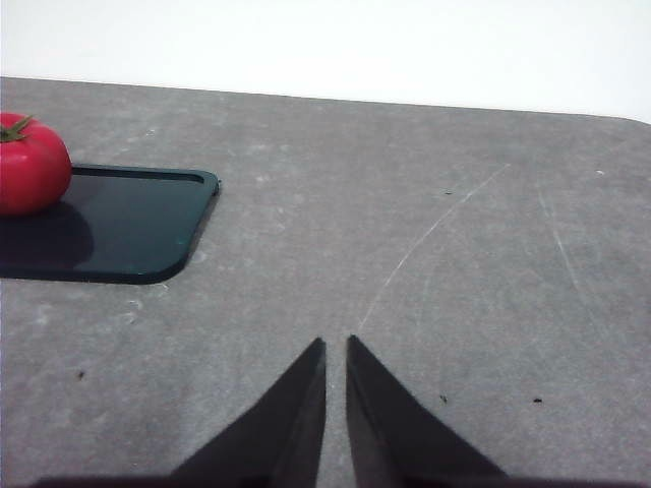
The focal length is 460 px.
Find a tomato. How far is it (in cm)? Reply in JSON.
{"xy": [35, 160], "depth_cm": 33.6}
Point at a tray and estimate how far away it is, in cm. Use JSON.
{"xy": [123, 226], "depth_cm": 36.1}
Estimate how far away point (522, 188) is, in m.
0.485
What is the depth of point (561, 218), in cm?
43.7
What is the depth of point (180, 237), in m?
0.349
